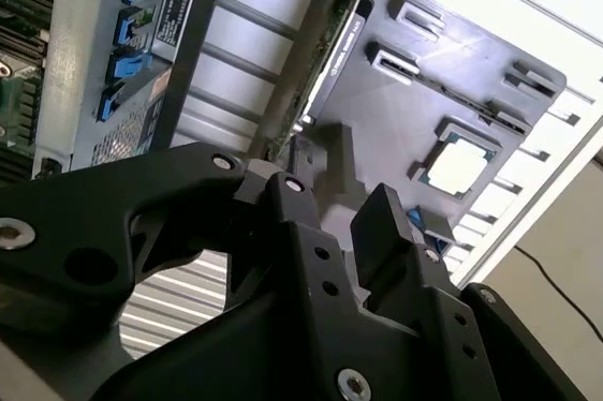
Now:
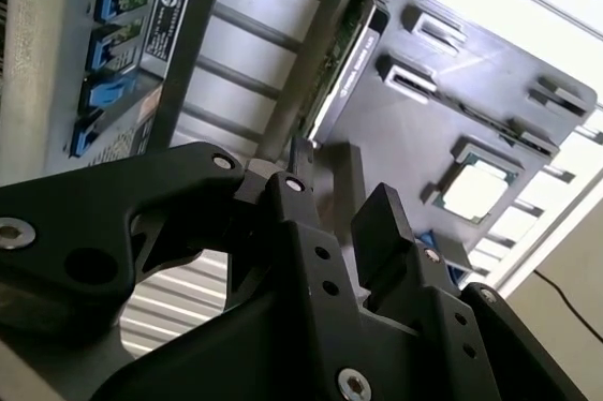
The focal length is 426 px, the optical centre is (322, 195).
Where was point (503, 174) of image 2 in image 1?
[483, 151]
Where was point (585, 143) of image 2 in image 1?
[558, 124]
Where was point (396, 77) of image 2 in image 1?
[383, 61]
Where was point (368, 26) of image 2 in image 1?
[355, 11]
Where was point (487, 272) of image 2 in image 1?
[471, 247]
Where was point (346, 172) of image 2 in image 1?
[337, 150]
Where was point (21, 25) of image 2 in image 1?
[66, 3]
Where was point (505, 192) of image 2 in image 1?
[485, 169]
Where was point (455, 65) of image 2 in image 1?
[437, 51]
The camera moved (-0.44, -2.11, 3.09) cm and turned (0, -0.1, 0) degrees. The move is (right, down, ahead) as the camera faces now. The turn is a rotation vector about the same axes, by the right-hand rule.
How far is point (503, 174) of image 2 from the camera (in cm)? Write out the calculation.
Same point in image 1: (483, 151)
Lens distortion: small
Corrected for the turn = (483, 151) rotated by (0, 0.1, 0) degrees = (484, 151)
Disparity in y = 151 - 174 = -23 px
Pixels from centre = 151 - 195 = -44 px
Depth = (focal length · move down - pixels from centre · move ahead) / disparity = (426 · (-2.11) - (-44) · 3.09) / (-23) = (-898.86 - (-135.96)) / (-23) = -762.9 / (-23) = 33.2 cm
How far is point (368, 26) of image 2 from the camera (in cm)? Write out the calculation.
Same point in image 1: (355, 11)
Lens distortion: small
Corrected for the turn = (355, 11) rotated by (0, 0.1, 0) degrees = (356, 11)
Disparity in y = 11 - 26 = -15 px
Pixels from centre = 11 - 195 = -184 px
Depth = (focal length · move down - pixels from centre · move ahead) / disparity = (426 · (-2.11) - (-184) · 3.09) / (-15) = (-898.86 - (-568.56)) / (-15) = -330.3 / (-15) = 22.0 cm
